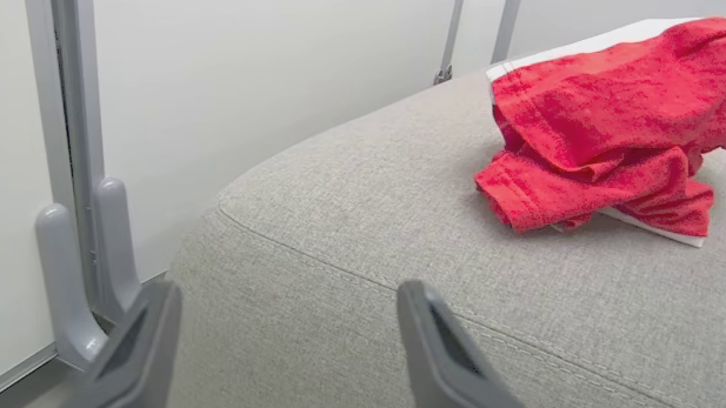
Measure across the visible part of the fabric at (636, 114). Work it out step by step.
Physical span ≈ 10.6 cm
Edge pixels: (633, 218), (639, 42)
Span in the image = √((639 - 633)² + (218 - 42)²) = 176 px
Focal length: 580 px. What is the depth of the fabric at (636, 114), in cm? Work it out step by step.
Distance from the camera = focal length × physical span / span in the image = 580 × 10.6 / 176 = 34.9 cm
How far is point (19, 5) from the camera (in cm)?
47.8
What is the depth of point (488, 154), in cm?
43.0
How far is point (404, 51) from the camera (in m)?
1.229
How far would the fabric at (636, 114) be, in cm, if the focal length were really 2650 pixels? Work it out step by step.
Distance from the camera = focal length × physical span / span in the image = 2650 × 10.6 / 176 = 159.6 cm
